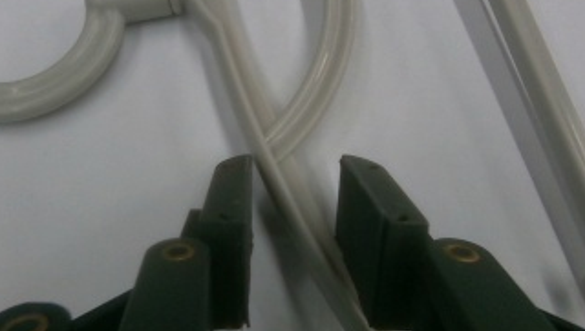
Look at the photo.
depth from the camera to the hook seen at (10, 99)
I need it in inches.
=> 4.3 inches
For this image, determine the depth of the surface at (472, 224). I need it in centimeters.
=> 11.9 centimeters
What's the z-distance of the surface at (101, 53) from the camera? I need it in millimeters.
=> 118 millimeters
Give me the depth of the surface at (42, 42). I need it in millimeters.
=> 121 millimeters
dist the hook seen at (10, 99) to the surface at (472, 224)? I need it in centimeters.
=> 14.0 centimeters
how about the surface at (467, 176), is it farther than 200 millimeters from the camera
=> no
